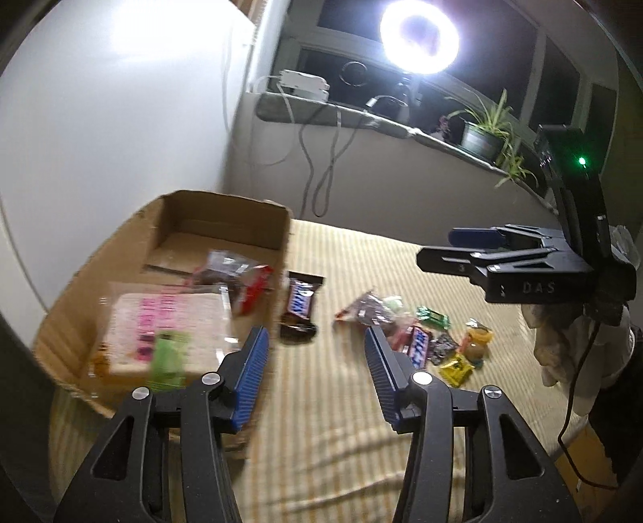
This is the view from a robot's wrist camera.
| the cardboard box located at (225, 209) depth | 28.6 centimeters |
| nearer to lens (the brown bag located at (225, 269) / the potted plant located at (486, 128)) | the brown bag |
| the power strip located at (302, 84) distance to camera | 55.3 centimeters |
| sensor-to-small green packet located at (168, 357) distance | 12.9 centimeters |
